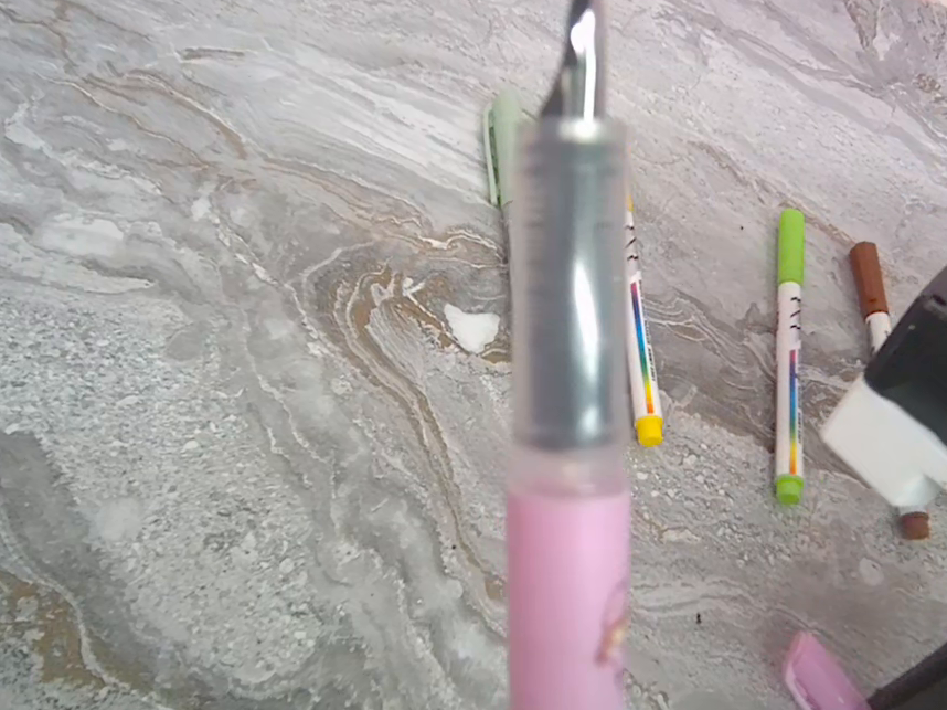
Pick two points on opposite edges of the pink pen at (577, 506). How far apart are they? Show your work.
Actual span ≈ 1.1 cm
Edges: (507, 506), (629, 507)
Span in the image = √((629 − 507)² + (507 − 506)²) = 122 px
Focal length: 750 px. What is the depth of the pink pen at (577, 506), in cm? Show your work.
Depth = focal length × actual span / span in the image = 750 × 1.1 / 122 = 6.8 cm
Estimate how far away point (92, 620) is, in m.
0.20
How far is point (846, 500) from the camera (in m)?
0.30
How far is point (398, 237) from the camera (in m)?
0.28
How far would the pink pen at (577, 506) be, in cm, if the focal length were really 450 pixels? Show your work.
Depth = focal length × actual span / span in the image = 450 × 1.1 / 122 = 4.1 cm
